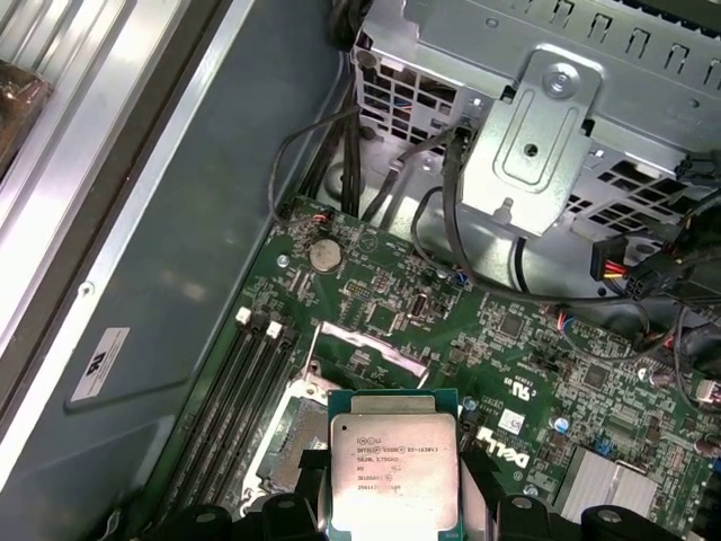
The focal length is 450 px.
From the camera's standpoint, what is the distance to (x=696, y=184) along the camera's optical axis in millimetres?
199

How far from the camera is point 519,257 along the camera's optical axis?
28.1cm

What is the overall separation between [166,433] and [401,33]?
260 millimetres

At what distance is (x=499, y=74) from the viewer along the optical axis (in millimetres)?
208

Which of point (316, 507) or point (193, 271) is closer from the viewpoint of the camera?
point (316, 507)

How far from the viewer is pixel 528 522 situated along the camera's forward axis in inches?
3.97

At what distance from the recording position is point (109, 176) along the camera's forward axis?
0.137 m

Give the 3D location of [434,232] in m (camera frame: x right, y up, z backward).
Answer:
(0.050, 0.029, -0.293)

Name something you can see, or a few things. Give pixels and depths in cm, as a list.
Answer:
- cpu cover [370, 345]: 27.6 cm

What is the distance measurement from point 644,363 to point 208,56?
0.283 m

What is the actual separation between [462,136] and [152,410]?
0.716ft

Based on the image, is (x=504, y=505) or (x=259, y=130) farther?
(x=259, y=130)

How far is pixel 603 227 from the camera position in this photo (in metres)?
0.284

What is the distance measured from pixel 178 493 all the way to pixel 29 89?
1.008 ft

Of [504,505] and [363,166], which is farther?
[363,166]

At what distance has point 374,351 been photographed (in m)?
0.275

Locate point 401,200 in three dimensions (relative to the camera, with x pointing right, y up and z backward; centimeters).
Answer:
(2.9, 5.1, -29.9)

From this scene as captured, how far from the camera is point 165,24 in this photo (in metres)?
0.333
